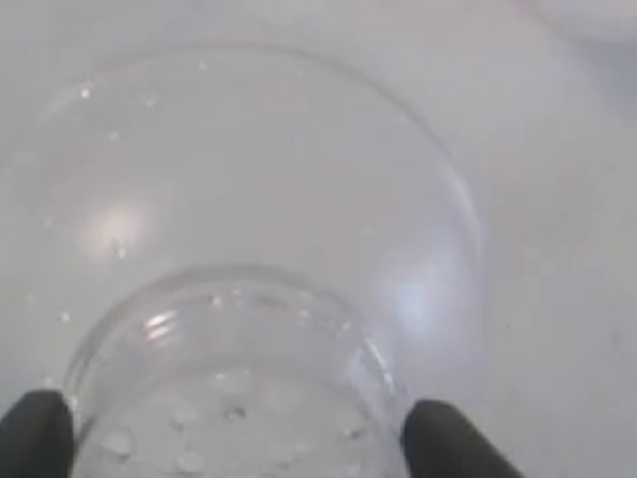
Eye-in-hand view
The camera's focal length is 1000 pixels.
Query: Depth to the spot at pixel [305, 50], please. I need it in mm. Tell me briefly.
Result: The spot at pixel [305, 50] is at a depth of 225mm.
Query: Depth to the spot at pixel [633, 313], please. I need it in mm. Tell me briefly.
Result: The spot at pixel [633, 313] is at a depth of 259mm.
Query: Depth to the spot at pixel [352, 97], please. I need it in mm. Tell me briefly.
Result: The spot at pixel [352, 97] is at a depth of 229mm.
Query: Depth to the spot at pixel [174, 150], please. I need it in mm. Tell me briefly.
Result: The spot at pixel [174, 150] is at a depth of 225mm.
Query: Depth to the spot at pixel [478, 52], please. I need it in mm. Tell me briefly.
Result: The spot at pixel [478, 52] is at a depth of 231mm.
Query: Depth to the spot at pixel [311, 432], please. I need it in mm. Tell me briefly.
Result: The spot at pixel [311, 432] is at a depth of 105mm.
Query: The spot at pixel [174, 150] is how far from the spot at pixel [478, 52]? I need it in mm. Tell me briefly.
Result: The spot at pixel [478, 52] and the spot at pixel [174, 150] are 72mm apart.
